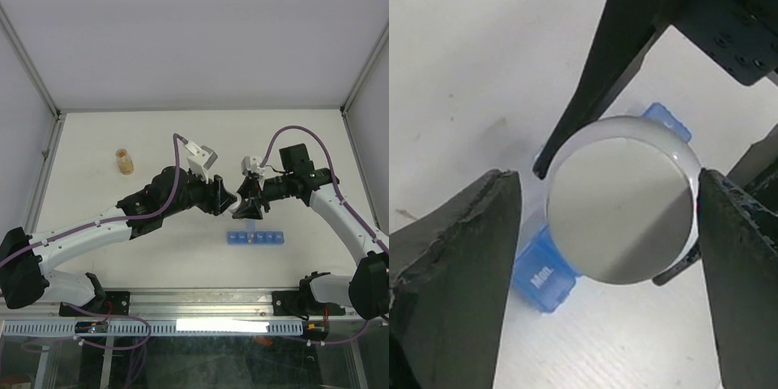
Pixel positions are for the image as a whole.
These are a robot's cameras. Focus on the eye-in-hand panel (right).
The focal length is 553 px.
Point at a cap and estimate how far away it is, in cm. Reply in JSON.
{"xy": [620, 199], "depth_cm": 14.4}
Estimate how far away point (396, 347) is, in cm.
6.4
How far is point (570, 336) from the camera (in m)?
0.35
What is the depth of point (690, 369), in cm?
37.5
